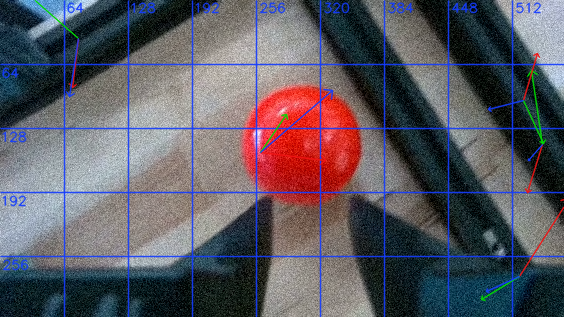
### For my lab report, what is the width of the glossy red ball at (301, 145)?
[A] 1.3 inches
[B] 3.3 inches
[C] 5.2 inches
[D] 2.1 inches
[D]

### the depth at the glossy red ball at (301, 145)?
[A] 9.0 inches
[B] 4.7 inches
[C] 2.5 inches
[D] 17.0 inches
[B]

